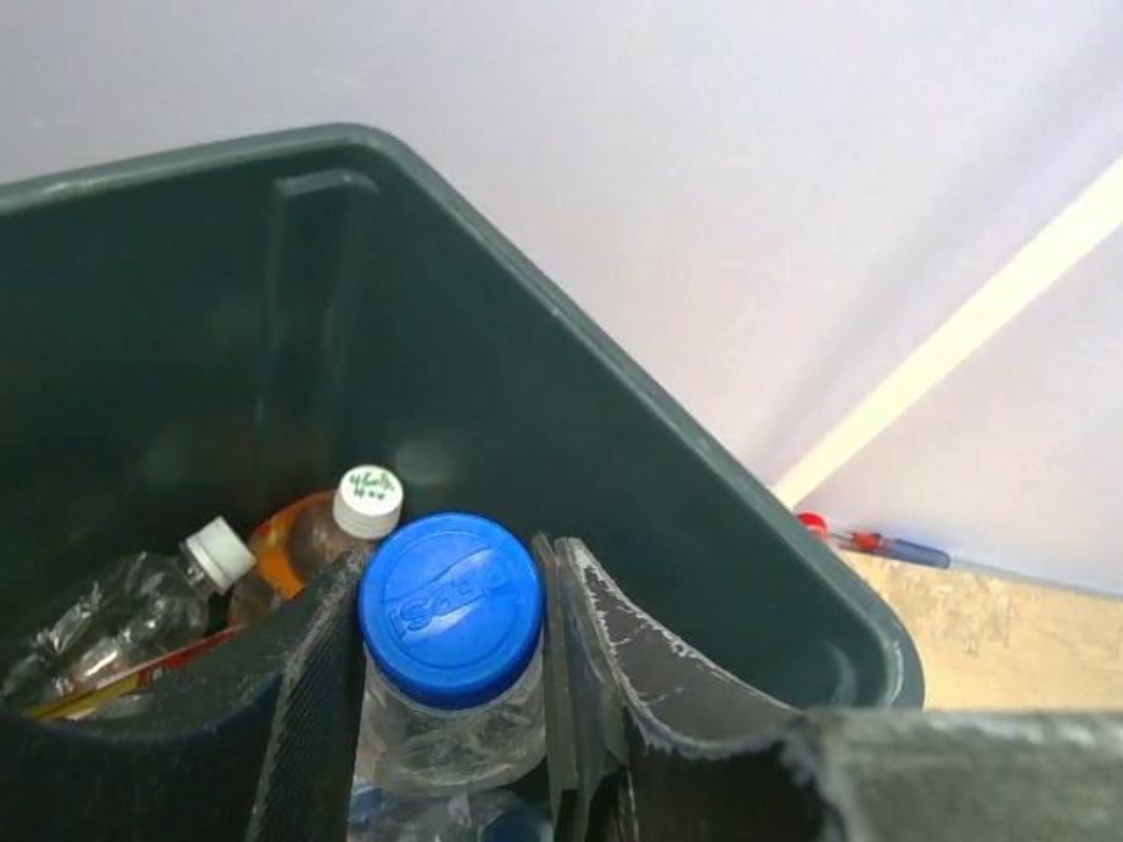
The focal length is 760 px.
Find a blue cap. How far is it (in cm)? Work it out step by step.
Pixel: (450, 588)
Edge pixels: (409, 523), (495, 696)
Apparent size = √((495 - 409)² + (696 - 523)²) = 193 px
Physical size ≈ 3.0 cm
Depth = focal length · physical size / apparent size = 760 · 3.0 / 193 = 11.8 cm
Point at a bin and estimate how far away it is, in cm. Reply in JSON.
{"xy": [97, 355], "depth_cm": 26.2}
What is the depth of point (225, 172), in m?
0.250
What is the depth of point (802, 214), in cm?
45.9
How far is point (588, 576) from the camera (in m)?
0.119
